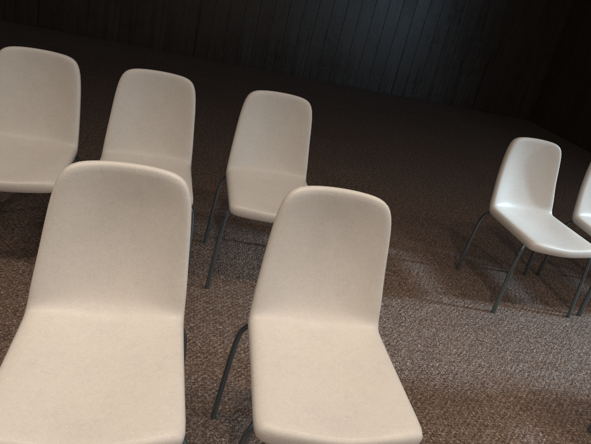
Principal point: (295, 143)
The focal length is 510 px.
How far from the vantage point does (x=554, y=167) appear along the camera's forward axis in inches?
121

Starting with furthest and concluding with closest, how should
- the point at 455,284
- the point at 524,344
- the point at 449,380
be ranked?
the point at 455,284, the point at 524,344, the point at 449,380

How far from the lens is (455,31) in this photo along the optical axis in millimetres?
8067

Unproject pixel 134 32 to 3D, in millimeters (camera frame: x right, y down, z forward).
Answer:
(-2305, -1599, 7254)

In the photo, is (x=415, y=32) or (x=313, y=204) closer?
(x=313, y=204)

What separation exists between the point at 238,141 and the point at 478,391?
1.60m

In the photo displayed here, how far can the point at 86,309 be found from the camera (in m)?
1.46

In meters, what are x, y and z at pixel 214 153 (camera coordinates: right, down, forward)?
(-0.66, 0.08, 4.09)

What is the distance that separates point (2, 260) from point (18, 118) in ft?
2.17

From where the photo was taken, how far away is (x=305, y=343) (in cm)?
156

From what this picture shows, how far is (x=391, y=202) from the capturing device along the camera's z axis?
156 inches

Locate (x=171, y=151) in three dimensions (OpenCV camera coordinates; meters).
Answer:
(-0.63, 0.04, 2.59)

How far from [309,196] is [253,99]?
3.74ft

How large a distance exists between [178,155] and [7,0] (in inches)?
226

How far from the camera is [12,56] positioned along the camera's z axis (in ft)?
7.70

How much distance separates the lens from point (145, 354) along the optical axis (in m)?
1.36

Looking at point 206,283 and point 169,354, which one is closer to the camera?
point 169,354

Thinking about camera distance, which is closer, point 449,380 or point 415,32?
point 449,380

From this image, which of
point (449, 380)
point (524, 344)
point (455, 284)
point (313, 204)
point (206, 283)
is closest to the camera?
point (313, 204)

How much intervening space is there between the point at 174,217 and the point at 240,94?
183 inches

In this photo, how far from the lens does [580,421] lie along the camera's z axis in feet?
7.09

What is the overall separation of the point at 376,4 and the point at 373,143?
10.3 ft

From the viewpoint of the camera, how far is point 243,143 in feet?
8.70
